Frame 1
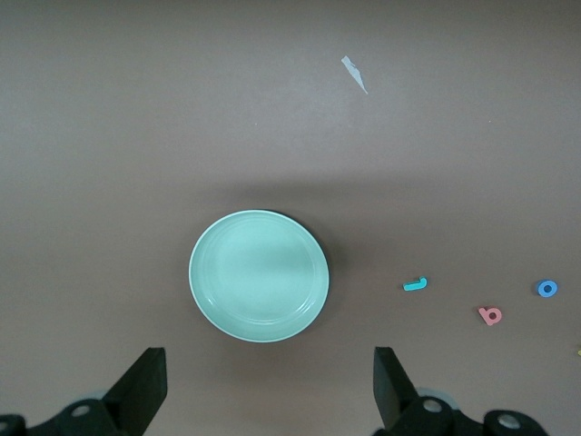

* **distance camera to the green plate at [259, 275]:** 51.6 cm
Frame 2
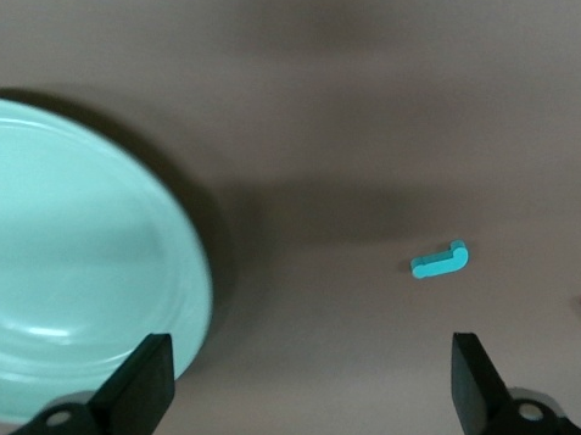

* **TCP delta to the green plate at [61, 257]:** Left 14.2 cm / up 0.4 cm / forward 8.9 cm
